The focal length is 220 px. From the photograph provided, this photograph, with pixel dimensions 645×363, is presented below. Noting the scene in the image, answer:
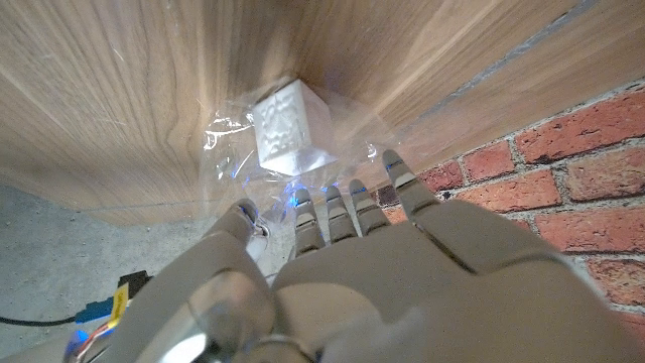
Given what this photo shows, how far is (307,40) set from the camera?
147 mm

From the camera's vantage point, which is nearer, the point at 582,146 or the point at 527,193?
the point at 582,146

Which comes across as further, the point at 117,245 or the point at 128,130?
the point at 117,245

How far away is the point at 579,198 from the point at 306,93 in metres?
0.458

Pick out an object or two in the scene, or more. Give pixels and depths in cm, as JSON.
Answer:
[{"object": "block", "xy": [292, 127], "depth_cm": 16.6}]

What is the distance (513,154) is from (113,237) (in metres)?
0.919

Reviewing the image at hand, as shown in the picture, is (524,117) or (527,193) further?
(527,193)

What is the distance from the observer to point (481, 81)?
0.750 feet

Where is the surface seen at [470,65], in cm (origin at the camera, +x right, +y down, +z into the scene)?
(13.7, -10.1, 20.1)

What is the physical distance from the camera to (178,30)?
4.96 inches

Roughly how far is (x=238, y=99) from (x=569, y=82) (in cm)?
37.3

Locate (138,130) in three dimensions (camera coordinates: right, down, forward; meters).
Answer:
(-0.165, -0.048, 0.207)

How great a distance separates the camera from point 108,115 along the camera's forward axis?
7.09 inches

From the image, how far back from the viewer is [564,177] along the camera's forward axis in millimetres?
361

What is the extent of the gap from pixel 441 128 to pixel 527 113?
13.0cm

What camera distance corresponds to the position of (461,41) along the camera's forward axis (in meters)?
0.173

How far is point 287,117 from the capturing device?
16.9 cm

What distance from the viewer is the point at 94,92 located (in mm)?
156
